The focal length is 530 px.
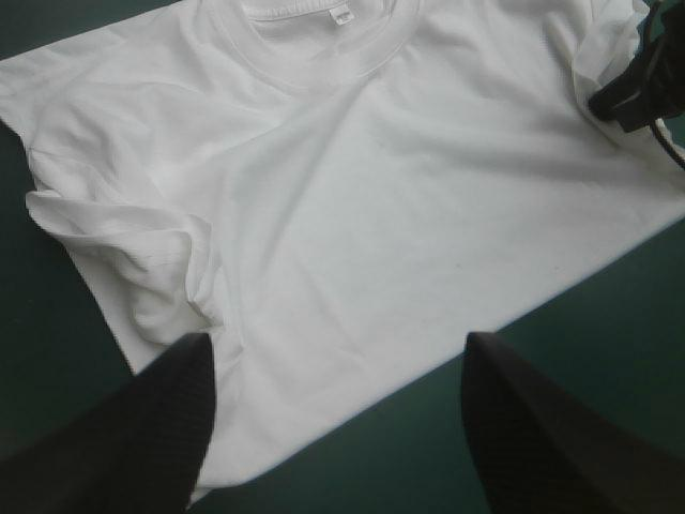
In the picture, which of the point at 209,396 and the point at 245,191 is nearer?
the point at 209,396

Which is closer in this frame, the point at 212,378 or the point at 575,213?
the point at 212,378

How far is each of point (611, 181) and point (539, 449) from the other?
421 millimetres

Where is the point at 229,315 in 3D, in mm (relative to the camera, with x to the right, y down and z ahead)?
(-67, 52, 326)

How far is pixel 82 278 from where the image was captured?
33.6cm

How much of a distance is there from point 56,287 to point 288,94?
0.204m

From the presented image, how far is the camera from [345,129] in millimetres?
397

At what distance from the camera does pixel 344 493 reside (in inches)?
13.58

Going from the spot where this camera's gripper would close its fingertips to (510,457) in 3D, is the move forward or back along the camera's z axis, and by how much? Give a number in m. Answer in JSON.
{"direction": "back", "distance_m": 0.027}

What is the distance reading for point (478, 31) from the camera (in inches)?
17.59

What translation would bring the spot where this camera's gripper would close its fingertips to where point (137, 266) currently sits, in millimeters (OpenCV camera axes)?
(-119, -11, 191)

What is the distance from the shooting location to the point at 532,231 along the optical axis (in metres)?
0.418

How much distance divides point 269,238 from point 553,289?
0.222 m

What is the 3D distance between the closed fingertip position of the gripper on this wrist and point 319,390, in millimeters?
243

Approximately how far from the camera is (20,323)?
0.323 m

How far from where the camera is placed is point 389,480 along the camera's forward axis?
0.353 meters

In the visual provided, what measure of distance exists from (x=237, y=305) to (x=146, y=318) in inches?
2.20

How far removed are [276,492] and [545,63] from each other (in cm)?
39.5

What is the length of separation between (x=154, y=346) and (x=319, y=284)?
11.3cm

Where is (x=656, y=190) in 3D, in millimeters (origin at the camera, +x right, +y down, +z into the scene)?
(269, -34, 453)

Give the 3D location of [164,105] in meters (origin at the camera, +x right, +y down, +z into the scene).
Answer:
(-0.120, -0.087, 0.368)

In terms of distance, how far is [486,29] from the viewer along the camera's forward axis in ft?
1.476

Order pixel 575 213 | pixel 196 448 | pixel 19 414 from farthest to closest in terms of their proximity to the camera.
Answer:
pixel 575 213 → pixel 19 414 → pixel 196 448

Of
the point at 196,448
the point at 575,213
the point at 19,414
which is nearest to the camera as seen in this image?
the point at 196,448

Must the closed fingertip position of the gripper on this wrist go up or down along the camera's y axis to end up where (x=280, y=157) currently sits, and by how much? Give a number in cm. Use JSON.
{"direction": "up", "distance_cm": 8.4}

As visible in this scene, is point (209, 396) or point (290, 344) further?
point (290, 344)

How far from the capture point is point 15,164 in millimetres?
342
